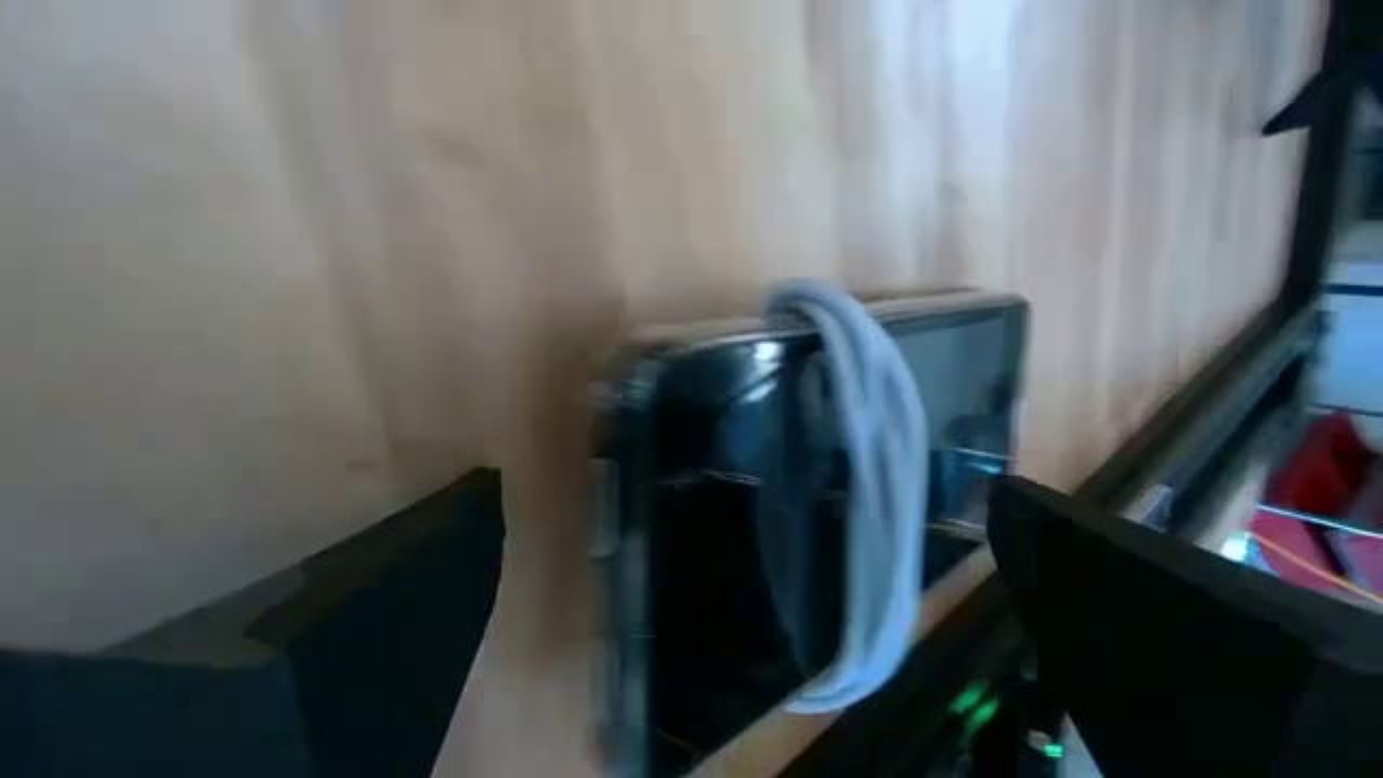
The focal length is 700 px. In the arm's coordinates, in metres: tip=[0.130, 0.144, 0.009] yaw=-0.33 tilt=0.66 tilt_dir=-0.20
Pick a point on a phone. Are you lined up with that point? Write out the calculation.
Phone: at (718, 463)
Going straight down, the gripper lands at: (758, 509)
Error right in the image ≈ -0.009 m
Error up in the image ≈ 0.011 m
Image right, in the arm's axes = (cos(yaw), sin(yaw)) = (cos(-0.33), sin(-0.33)) = (0.946, -0.324)
Image up, in the arm's axes = (-sin(yaw), cos(yaw)) = (0.324, 0.946)
Move = error right × image right + error up × image up = -0.009 × (0.946, -0.324) + 0.011 × (0.324, 0.946) = (-0.005, 0.013) m
New position = tip + move = (0.130, 0.144) + (-0.005, 0.013) = (0.125, 0.157) m
Length of the move = √((-0.005)² + 0.013²) = 0.014 m
Lined up (within 0.02 m)? 0.014 < 0.02, so yes
